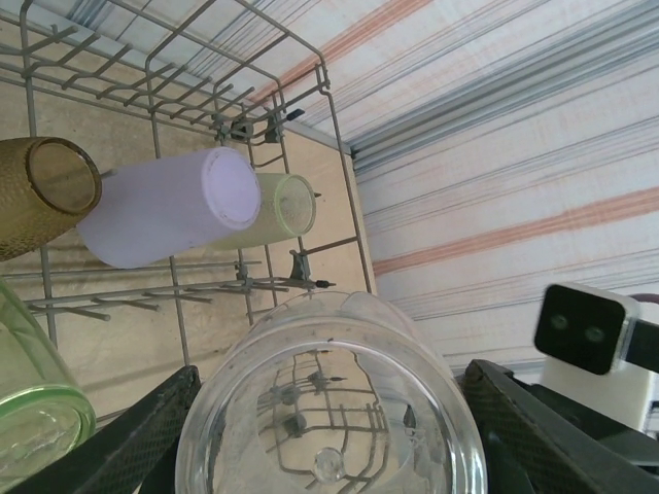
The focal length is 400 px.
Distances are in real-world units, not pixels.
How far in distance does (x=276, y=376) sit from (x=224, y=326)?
0.400 m

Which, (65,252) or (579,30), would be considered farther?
(579,30)

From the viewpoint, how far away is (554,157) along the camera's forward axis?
670 millimetres

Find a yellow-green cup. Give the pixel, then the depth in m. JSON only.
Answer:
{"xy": [279, 206], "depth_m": 0.353}

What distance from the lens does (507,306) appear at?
70.4 centimetres

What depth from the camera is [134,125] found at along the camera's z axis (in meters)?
0.433

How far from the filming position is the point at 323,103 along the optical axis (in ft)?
2.262

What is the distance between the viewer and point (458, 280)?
75.5cm

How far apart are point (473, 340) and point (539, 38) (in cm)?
51.1

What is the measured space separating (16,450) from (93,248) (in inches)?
6.99

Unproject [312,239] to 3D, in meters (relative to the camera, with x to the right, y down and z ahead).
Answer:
(-0.021, -0.008, 0.647)

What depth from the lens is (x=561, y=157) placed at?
2.175ft

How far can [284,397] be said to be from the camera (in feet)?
0.286

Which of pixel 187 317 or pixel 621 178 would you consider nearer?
pixel 187 317

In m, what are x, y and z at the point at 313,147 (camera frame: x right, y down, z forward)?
(-0.021, -0.174, 0.722)

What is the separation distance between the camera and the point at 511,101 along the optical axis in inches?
27.81

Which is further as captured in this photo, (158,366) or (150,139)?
(150,139)

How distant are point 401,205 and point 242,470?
0.776 meters

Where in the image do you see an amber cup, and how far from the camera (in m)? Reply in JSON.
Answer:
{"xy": [46, 189], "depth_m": 0.229}
